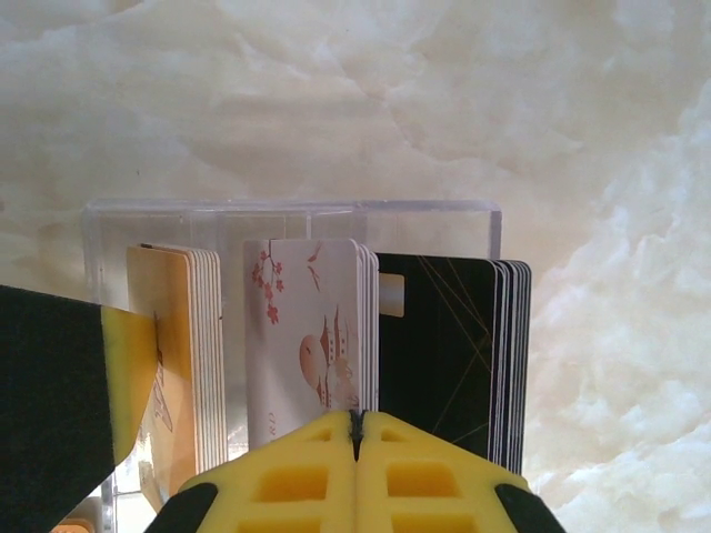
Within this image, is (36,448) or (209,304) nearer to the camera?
(36,448)

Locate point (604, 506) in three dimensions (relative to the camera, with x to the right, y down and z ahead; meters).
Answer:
(0.114, 0.108, 0.198)

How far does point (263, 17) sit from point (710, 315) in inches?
8.90

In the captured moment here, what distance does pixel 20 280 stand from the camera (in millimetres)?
145

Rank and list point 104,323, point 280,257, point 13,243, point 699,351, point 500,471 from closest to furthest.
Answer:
point 500,471 < point 104,323 < point 280,257 < point 13,243 < point 699,351

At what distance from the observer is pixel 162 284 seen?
0.118 metres

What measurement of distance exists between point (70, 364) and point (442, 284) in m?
0.079

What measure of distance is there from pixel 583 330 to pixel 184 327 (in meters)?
0.160

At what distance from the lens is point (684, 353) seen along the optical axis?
19.6 centimetres

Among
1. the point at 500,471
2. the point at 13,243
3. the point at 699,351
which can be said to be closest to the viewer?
the point at 500,471

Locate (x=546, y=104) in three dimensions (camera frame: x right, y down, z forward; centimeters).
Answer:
(7.5, -6.6, 17.1)

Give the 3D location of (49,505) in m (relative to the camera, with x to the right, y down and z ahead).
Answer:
(-0.057, 0.044, 0.081)

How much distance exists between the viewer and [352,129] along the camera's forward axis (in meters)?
0.159

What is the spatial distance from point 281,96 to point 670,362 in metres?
0.202

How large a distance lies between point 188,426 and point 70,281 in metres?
0.077

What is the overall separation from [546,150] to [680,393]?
0.427ft

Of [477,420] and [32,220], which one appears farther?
[32,220]

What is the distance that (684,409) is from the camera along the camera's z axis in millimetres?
200

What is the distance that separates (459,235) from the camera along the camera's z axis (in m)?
0.171

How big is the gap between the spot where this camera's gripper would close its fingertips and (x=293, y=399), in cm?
3.2

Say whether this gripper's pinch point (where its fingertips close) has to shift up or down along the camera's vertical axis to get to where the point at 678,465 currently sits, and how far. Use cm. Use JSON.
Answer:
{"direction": "down", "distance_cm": 5.6}

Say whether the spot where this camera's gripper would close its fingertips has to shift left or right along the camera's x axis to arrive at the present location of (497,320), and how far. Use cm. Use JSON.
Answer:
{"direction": "right", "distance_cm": 3.0}

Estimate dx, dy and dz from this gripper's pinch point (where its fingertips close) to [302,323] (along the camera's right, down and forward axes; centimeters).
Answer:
(-1.5, -2.2, 2.2)

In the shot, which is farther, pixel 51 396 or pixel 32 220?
pixel 32 220

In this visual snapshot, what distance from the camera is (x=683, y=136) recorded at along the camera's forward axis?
0.602ft

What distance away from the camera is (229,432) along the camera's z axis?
0.163 meters

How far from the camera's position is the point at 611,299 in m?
0.186
